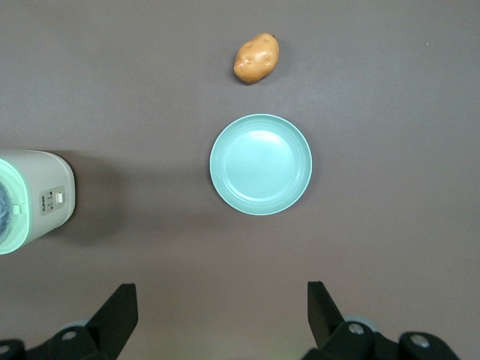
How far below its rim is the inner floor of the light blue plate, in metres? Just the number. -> 0.015
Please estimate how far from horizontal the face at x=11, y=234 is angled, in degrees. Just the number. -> 19
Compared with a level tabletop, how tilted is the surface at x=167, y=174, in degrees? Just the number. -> 0
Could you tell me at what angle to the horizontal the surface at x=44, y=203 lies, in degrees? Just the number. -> 86
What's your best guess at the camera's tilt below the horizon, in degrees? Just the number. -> 80
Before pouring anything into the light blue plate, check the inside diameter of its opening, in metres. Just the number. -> 0.185
